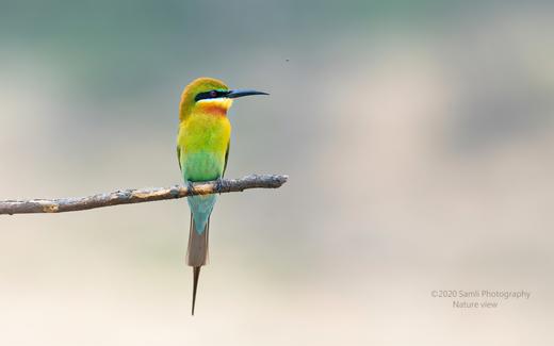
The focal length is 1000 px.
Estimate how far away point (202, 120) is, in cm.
108.6
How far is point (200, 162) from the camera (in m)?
1.119
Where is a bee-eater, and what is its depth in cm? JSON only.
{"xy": [202, 154], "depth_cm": 111.6}
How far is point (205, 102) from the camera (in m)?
1.065
